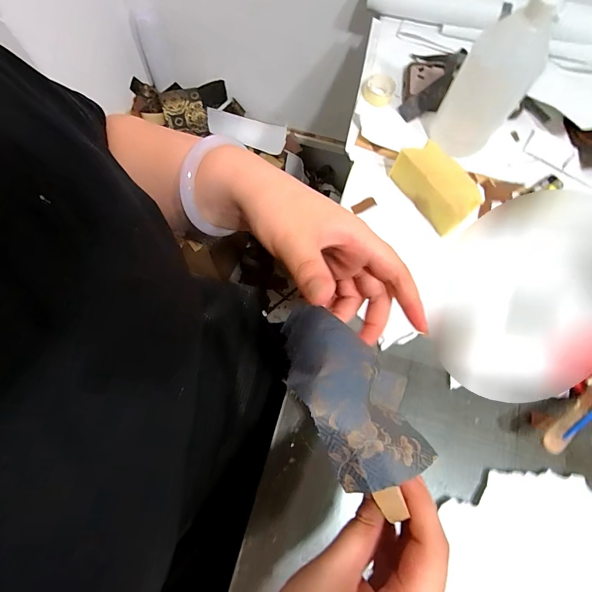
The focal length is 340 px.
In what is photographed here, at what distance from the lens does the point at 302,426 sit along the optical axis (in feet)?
1.142

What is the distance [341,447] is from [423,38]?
606mm

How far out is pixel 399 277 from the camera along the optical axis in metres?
0.236

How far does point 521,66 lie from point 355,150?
0.192 metres

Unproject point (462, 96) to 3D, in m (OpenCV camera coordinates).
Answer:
(0.201, -0.240, 0.406)

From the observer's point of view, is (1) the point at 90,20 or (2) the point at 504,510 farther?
(1) the point at 90,20

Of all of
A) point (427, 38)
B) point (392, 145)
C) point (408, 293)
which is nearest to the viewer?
point (408, 293)

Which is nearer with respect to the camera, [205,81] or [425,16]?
[425,16]

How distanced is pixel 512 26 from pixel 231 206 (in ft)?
1.044

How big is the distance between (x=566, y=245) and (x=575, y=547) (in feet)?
1.088

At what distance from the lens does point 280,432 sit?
0.348m

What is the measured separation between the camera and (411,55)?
50.2 cm

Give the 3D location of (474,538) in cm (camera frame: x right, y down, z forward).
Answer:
(16.9, 23.0, 31.9)

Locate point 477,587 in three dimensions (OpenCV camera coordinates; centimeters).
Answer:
(16.8, 26.9, 31.1)

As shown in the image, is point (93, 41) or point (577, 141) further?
point (93, 41)

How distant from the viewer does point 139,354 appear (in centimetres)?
22.9

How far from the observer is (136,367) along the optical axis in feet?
0.750

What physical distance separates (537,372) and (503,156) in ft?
0.934

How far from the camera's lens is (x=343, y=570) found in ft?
0.613

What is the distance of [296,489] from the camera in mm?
333

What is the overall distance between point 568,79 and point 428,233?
1.102ft

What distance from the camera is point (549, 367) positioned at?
0.373m

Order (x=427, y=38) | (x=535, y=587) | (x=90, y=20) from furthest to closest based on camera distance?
(x=90, y=20) → (x=427, y=38) → (x=535, y=587)
